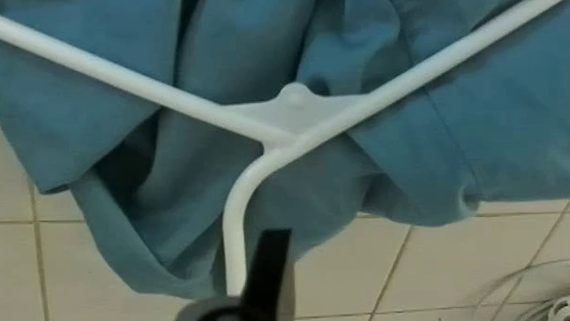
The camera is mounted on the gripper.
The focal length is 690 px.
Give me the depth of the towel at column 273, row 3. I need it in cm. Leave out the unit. 22.0
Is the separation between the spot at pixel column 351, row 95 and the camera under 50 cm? Yes
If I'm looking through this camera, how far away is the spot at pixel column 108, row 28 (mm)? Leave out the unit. 224
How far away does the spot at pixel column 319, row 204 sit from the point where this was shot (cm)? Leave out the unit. 25.1
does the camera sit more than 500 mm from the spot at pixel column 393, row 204 No
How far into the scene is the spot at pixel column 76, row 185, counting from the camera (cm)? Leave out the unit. 26.7
